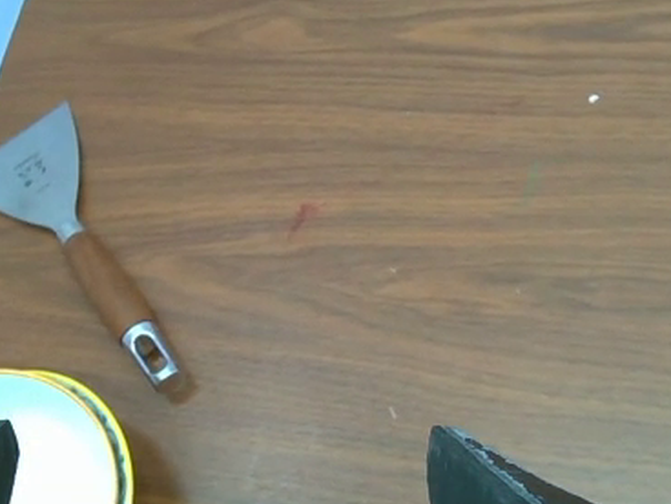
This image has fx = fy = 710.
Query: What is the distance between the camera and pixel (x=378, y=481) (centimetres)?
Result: Approx. 33.9 centimetres
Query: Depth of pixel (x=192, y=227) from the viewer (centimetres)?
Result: Approx. 41.5 centimetres
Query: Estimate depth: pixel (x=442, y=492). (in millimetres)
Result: Approx. 136 millimetres
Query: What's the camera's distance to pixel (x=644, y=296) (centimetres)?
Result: Approx. 37.1 centimetres
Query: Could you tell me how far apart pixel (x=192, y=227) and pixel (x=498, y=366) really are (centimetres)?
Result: Approx. 18.8 centimetres
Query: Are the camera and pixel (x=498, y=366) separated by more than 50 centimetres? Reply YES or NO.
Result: NO
